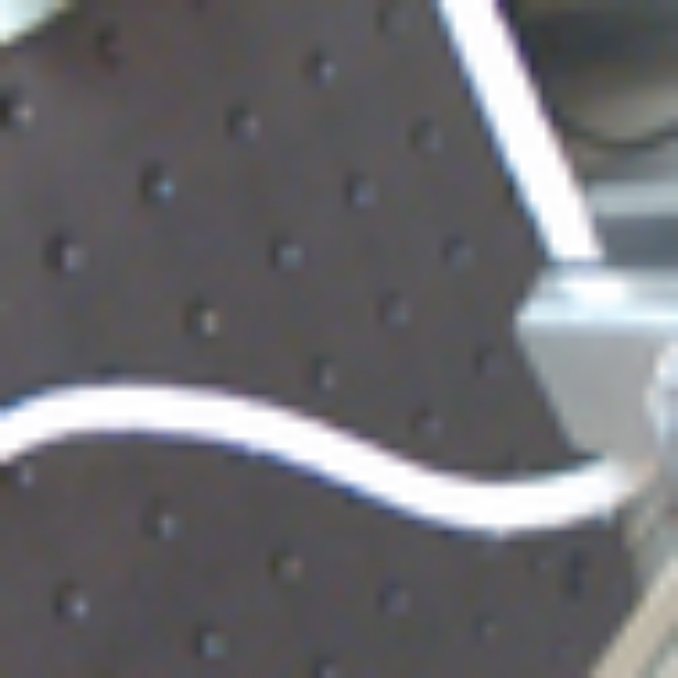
Operator: How much distance separates the camera from the spot at (80, 500)? I need it in inches. Leave out the unit.
Robot: 9.4
Operator: Checking: how far is the spot at (446, 371) from my camera right now? I need it in inches. Leave out the unit.
Robot: 11.8
Operator: Does the spot at (242, 629) lie beyond 6.2 inches of the camera? Return a boolean.
Robot: True
Operator: Which one is deeper in the image, the spot at (69, 134) or the spot at (457, 640)?
Robot: spot at (457, 640)
